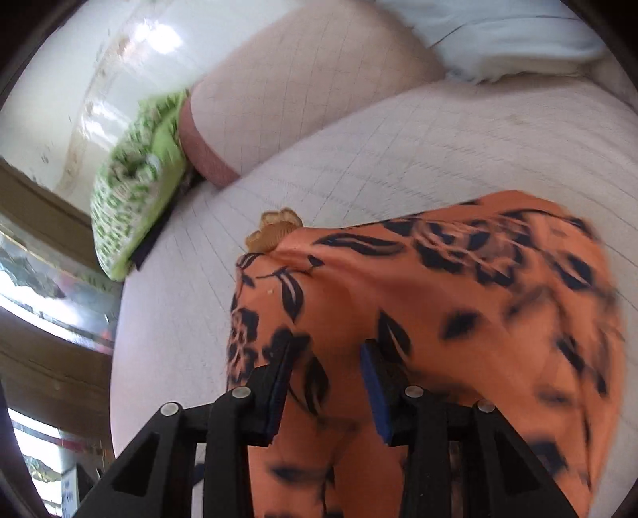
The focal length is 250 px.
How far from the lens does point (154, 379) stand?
322 mm

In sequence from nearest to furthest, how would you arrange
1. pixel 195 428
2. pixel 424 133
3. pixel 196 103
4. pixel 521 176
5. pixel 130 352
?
pixel 195 428
pixel 521 176
pixel 424 133
pixel 196 103
pixel 130 352

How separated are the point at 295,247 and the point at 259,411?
0.333 ft

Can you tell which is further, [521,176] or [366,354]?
[521,176]

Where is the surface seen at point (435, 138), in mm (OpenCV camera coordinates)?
(116, -148, 205)

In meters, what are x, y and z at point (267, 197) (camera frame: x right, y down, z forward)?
(-0.078, -0.116, 0.324)

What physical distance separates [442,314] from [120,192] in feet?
1.701

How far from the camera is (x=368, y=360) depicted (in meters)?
0.101

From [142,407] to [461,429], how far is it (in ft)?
1.642

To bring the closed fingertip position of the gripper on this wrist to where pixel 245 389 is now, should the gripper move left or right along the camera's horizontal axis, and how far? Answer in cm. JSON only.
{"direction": "left", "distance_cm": 2.9}

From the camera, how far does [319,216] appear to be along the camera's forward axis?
247mm

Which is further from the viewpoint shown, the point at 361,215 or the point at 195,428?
the point at 361,215

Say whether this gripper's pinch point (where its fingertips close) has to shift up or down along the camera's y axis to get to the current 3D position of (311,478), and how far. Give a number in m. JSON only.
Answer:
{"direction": "down", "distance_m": 0.060}

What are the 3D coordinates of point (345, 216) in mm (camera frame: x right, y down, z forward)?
(21, -61, 228)

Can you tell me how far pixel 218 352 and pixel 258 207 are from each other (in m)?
0.201

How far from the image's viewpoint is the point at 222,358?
24.8cm

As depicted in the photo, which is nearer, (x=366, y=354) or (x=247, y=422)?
(x=247, y=422)

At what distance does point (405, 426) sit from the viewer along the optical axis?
66 millimetres

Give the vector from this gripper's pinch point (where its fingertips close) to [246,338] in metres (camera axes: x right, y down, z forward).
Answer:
(-0.048, -0.002, 0.012)

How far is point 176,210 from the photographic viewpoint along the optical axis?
52.4 centimetres

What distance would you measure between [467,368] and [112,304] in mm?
1326

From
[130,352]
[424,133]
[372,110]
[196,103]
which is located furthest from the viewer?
[130,352]

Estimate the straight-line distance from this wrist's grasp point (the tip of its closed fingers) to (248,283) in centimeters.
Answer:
6.7

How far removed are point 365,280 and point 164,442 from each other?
11.5 cm

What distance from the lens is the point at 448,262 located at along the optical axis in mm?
113

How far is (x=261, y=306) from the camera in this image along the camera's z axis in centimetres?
14.3

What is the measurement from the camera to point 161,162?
0.356 m
